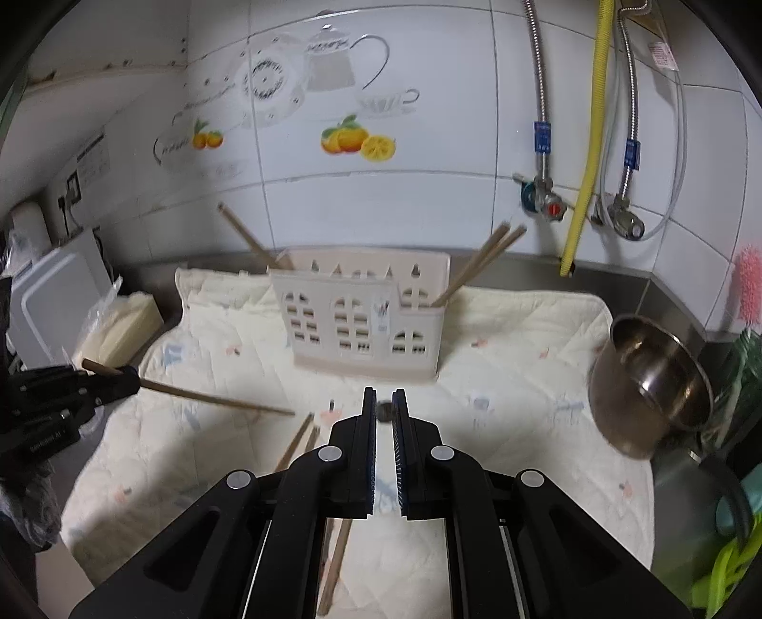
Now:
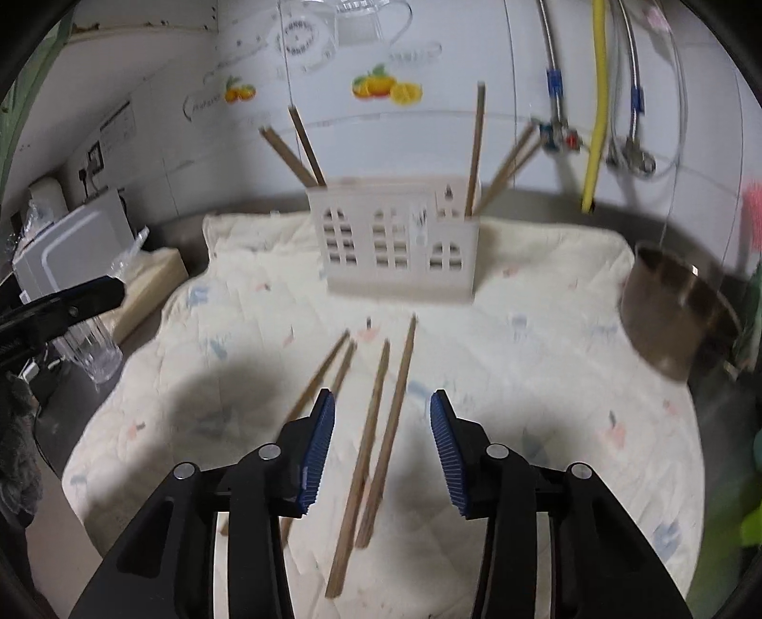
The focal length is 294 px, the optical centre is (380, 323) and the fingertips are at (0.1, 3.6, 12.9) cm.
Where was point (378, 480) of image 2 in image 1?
[336, 561]
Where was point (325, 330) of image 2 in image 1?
[291, 408]
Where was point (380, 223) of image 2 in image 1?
[342, 310]
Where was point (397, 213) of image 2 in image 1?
[359, 303]
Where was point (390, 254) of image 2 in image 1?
[353, 339]
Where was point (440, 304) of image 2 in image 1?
[403, 383]
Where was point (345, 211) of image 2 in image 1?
[307, 295]
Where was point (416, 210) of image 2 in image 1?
[378, 301]
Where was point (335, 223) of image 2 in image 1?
[298, 305]
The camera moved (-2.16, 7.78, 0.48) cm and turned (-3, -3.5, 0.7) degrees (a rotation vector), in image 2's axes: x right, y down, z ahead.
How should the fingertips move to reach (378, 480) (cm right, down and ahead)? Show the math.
In image 1: (336, 561)
Lens distortion: too large to triangulate
Depth by eye ≈ 19.2 cm
Right of the camera ≈ -0.1 cm
Down from the camera ≈ 11.4 cm
Offset = (right, down, depth) - fingertips = (-0.1, 11.4, 19.2) - (0.1, 3.6, 12.9) = (-0.2, 7.8, 6.3) cm
If I closed now, would that point be between the fingertips? no
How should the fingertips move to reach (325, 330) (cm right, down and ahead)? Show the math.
In image 1: (291, 408)
Lens distortion: too large to triangulate
Depth by eye ≈ 33.2 cm
Right of the camera = (x - centre x) · depth / focal length = (325 - 380) · 33.2 / 294 = -6.2 cm
Down from the camera = (y - centre y) · depth / focal length = (330 - 323) · 33.2 / 294 = 0.8 cm
Offset = (right, down, depth) - fingertips = (-6.2, 0.8, 33.2) - (0.1, 3.6, 12.9) = (-6.3, -2.8, 20.3) cm
If I closed now, would that point be between the fingertips? no
